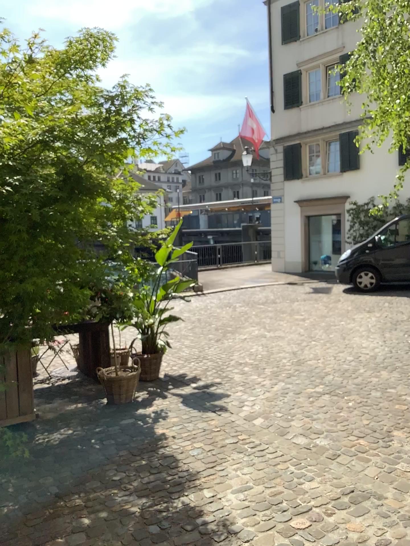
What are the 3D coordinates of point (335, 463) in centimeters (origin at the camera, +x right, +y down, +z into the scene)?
(86, 127, 306)

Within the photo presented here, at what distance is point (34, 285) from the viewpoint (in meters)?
2.77

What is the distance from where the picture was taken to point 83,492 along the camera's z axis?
280 centimetres

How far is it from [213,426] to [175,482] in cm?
93

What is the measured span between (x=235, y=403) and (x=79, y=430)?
1.42 metres

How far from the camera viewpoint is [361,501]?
2.59 metres

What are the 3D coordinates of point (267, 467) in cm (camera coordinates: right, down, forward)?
(41, 130, 305)

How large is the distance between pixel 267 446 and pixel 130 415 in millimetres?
1343

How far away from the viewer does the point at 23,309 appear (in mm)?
2904

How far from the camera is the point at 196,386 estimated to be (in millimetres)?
4863

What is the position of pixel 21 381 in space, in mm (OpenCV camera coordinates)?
(-1573, 942, 3916)

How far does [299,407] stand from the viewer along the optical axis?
4102mm

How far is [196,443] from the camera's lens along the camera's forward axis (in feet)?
11.4

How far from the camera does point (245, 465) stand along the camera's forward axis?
3096 millimetres

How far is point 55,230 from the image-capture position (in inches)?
112
